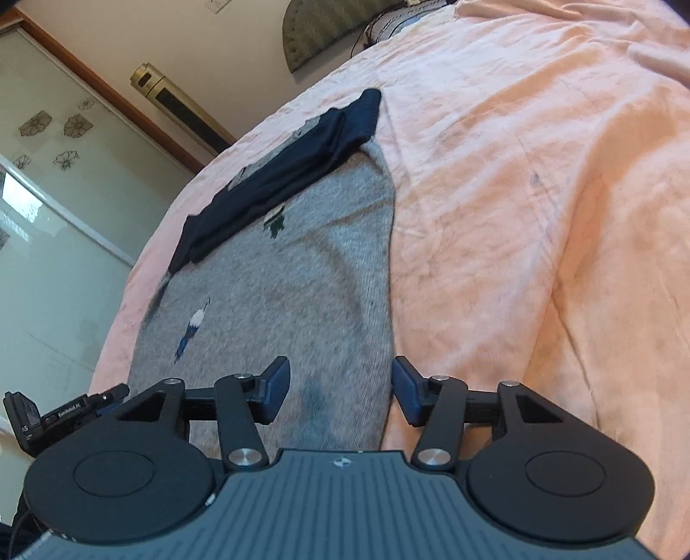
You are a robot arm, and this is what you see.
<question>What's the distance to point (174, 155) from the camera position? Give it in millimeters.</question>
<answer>Roughly 1472 mm.</answer>
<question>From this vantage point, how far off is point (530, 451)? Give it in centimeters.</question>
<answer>It's about 5.2 cm away.</answer>
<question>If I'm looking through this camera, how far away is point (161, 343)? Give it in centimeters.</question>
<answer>Roughly 36.9 cm.</answer>
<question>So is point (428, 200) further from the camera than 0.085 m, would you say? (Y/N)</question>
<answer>Y.</answer>
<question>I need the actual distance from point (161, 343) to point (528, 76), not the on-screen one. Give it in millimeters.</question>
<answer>Somewhere around 497 mm.</answer>
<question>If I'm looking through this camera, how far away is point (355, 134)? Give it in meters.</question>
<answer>Point (355, 134) sits about 0.296 m away.</answer>
